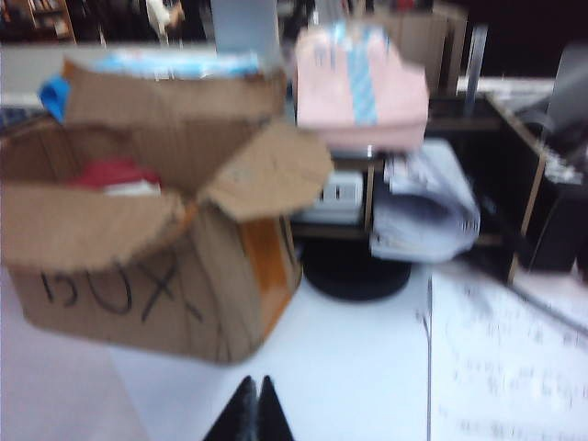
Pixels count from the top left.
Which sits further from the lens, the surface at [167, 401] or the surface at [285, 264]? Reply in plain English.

Looks like the surface at [285, 264].

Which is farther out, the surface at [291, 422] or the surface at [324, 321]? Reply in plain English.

The surface at [324, 321], it's more distant.

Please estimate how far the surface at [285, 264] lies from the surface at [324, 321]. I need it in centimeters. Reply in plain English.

5.7 cm or so.

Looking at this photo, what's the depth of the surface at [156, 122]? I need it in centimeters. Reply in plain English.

About 33.6 cm from the camera.

